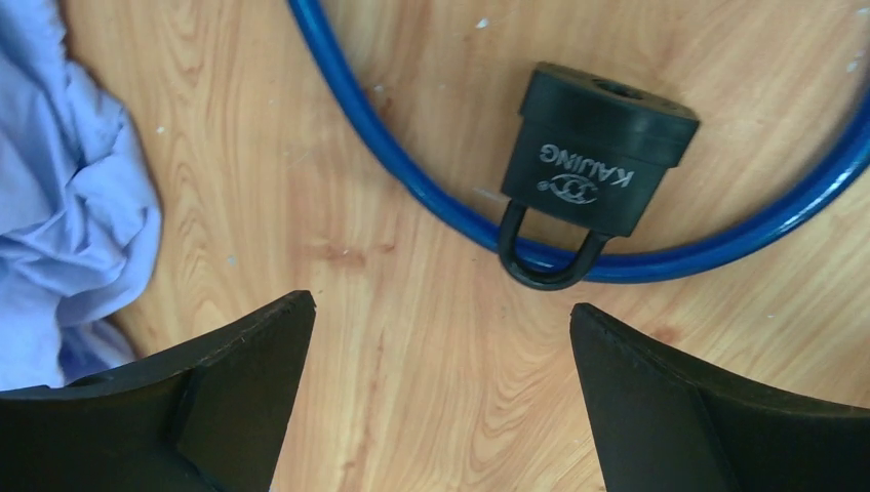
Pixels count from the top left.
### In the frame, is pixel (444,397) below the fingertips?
yes

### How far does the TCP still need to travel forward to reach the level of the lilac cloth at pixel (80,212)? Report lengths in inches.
about 3.7 inches

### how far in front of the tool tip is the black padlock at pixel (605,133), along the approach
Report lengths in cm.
about 4.0 centimeters

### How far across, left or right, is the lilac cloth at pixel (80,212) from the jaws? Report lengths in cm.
21.2 centimeters left

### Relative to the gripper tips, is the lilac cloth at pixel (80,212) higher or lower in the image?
higher

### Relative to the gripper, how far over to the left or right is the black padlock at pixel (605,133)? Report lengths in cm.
5.3 centimeters right

